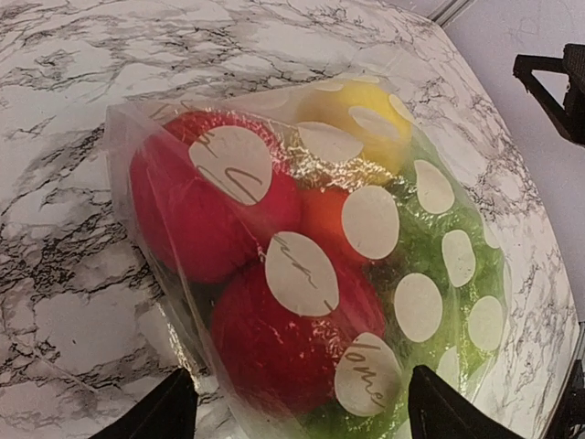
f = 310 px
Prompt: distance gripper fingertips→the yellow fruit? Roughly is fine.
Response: 12 cm

